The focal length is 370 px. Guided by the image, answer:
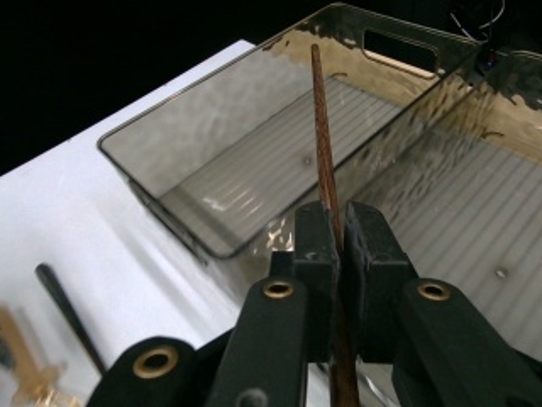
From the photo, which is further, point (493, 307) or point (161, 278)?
point (161, 278)

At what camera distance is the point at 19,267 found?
0.31 m

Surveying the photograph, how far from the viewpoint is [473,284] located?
0.750 feet

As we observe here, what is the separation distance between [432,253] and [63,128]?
518mm

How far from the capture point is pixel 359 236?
82 mm

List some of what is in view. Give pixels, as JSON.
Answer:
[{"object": "thin brown stick", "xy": [322, 119]}]

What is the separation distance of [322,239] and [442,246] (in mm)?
201

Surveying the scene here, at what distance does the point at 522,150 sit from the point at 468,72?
80 mm

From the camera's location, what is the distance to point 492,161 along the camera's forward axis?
28.8cm

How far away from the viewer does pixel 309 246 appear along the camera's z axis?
0.08m

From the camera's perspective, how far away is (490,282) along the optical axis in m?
0.23

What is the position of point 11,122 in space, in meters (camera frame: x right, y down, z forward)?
(-0.329, -0.103, 0.490)

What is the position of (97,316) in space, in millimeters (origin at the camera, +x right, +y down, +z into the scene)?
(-122, 80, 269)

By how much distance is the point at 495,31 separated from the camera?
50.54 inches

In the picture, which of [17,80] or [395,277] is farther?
[17,80]

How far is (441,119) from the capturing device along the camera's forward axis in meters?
0.23

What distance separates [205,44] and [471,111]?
20.09 inches
